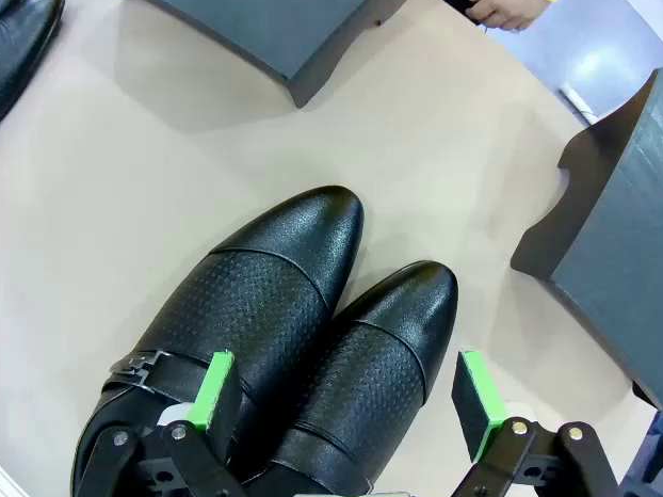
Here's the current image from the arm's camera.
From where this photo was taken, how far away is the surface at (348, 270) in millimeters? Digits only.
237

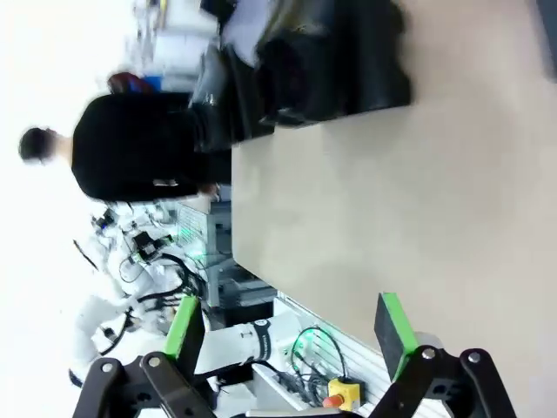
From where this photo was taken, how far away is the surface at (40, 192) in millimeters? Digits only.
3050

